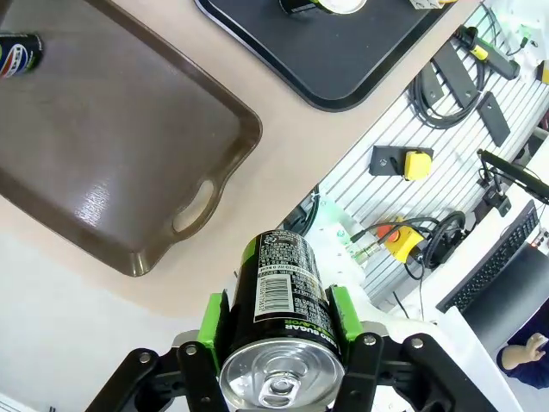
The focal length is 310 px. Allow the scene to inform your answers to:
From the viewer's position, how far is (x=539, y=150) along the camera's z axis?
25.85 inches

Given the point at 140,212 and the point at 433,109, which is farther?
the point at 433,109

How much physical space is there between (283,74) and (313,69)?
0.038 metres

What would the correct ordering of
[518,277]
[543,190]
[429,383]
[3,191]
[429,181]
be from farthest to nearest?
[518,277], [429,181], [543,190], [3,191], [429,383]

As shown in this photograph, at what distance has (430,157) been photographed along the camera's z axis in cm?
59.3

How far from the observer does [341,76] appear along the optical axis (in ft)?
1.185

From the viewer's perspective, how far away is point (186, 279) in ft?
1.536

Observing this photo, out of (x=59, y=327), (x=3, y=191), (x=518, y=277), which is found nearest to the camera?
(x=3, y=191)

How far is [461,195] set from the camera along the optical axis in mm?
720

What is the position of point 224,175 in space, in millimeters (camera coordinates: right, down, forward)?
(-60, -37, 374)

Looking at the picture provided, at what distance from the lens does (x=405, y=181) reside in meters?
0.650

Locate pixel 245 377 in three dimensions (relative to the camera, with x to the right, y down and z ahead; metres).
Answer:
(-0.012, 0.068, 0.111)

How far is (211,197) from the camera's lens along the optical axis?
0.381 meters

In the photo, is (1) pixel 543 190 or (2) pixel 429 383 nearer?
(2) pixel 429 383

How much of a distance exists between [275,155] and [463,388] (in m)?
0.347

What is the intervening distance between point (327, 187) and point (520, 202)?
62.7 cm

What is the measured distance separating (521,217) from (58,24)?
3.699 feet

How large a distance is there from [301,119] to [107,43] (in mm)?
251

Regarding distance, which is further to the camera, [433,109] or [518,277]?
[518,277]

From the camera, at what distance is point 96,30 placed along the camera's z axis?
0.268 meters

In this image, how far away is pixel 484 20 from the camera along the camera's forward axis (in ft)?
1.629

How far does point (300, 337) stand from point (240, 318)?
0.032 m

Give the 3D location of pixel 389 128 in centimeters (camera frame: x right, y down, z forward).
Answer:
(22.7, -15.3, 58.1)
